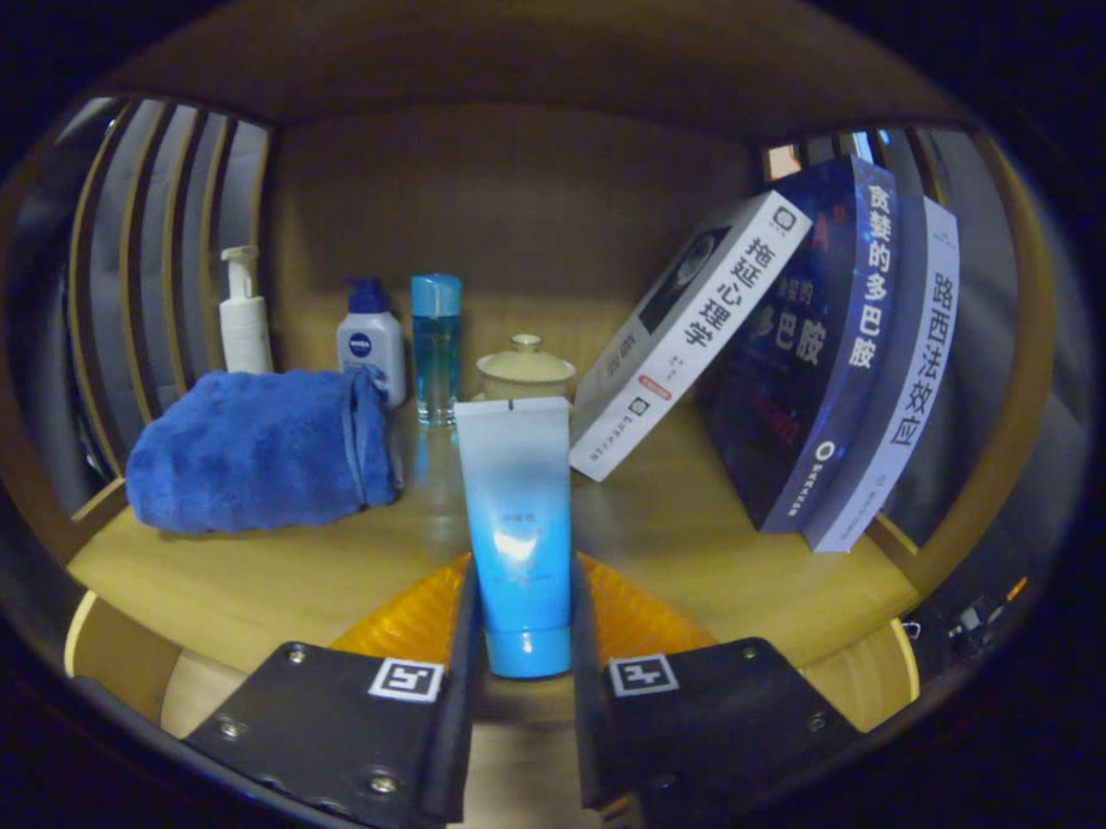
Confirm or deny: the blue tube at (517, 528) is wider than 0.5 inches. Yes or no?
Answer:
Yes.
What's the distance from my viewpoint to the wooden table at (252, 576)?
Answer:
Around 15.1 centimetres.
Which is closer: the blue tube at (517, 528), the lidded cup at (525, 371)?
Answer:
The blue tube.
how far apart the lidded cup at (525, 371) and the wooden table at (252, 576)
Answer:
Around 24.7 centimetres.
